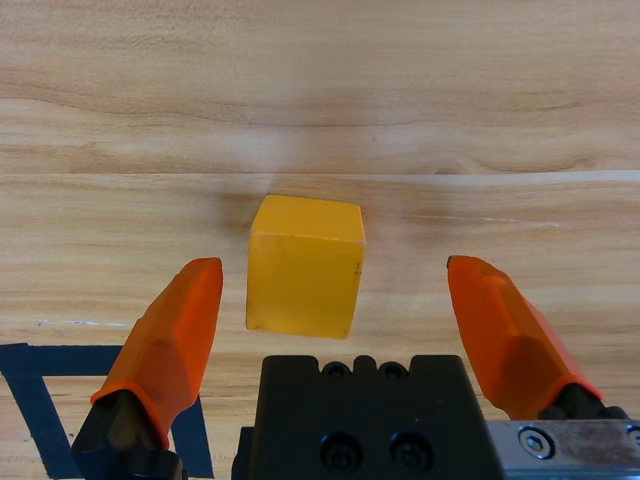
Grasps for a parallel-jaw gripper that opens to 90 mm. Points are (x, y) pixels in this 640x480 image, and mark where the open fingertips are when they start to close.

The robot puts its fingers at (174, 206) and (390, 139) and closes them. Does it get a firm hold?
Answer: No

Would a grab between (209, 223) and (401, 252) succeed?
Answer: Yes

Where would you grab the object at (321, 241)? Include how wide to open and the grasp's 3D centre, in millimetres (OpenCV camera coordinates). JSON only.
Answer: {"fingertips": [[231, 245], [379, 256]], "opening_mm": 61, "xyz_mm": [-6, 1, 161]}

